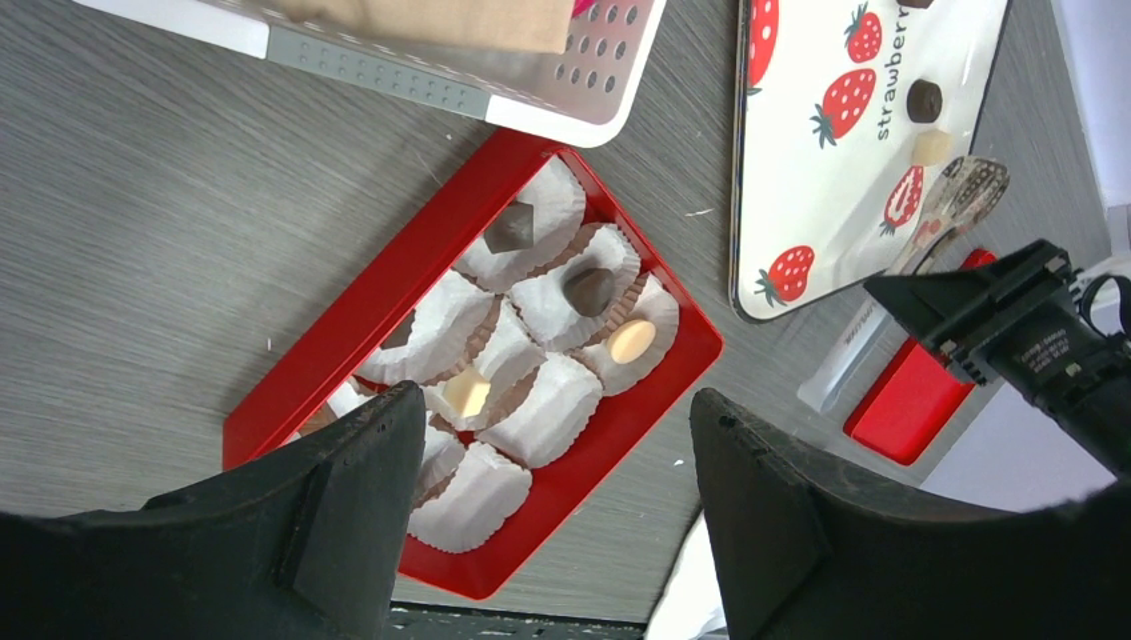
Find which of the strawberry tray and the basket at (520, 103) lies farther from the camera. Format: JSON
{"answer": "strawberry tray"}
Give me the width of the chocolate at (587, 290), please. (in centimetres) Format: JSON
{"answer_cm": 3.2}
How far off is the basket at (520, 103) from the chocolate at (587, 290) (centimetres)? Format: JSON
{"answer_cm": 15.8}
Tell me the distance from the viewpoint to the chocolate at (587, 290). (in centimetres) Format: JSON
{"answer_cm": 37.1}
